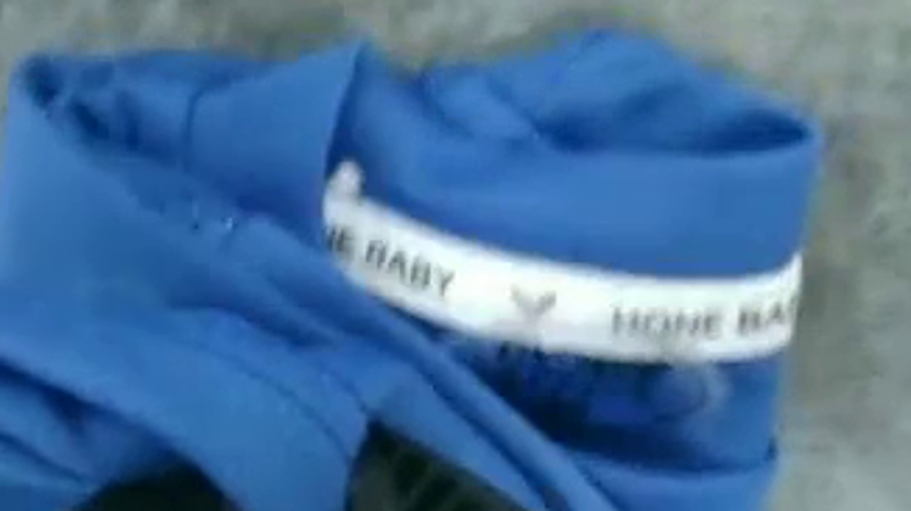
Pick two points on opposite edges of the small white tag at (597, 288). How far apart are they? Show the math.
Actual span ≈ 5.8 cm
Edges: (324, 232), (792, 329)
Span in the image = √((792 - 324)² + (329 - 232)²) = 478 px
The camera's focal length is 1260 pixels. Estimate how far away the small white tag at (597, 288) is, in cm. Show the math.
Depth = focal length · actual span / span in the image = 1260 · 5.8 / 478 = 15.3 cm
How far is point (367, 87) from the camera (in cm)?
15.6
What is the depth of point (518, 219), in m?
0.15
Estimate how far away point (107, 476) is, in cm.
12.3
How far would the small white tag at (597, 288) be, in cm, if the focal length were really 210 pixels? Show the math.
Depth = focal length · actual span / span in the image = 210 · 5.8 / 478 = 2.5 cm
